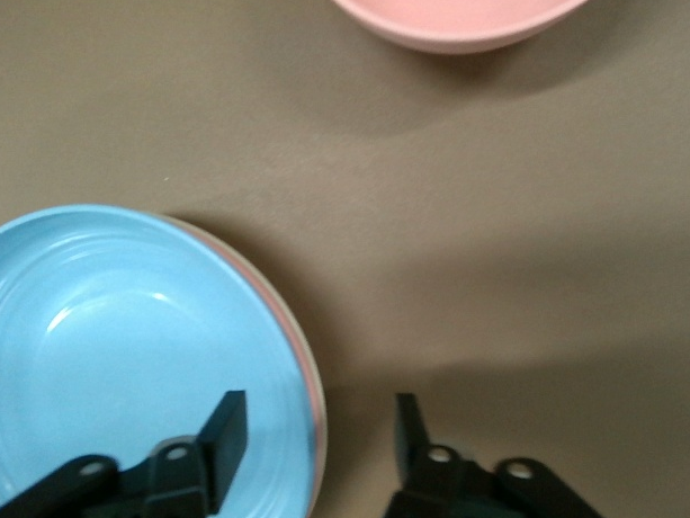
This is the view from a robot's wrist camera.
pixel column 476, row 170 range from camera = 0.194m
Euclidean the beige plate at column 317, row 403–the pink plate at column 307, row 375 = 0.013m
camera depth of the pink plate at column 307, row 375 = 0.184m
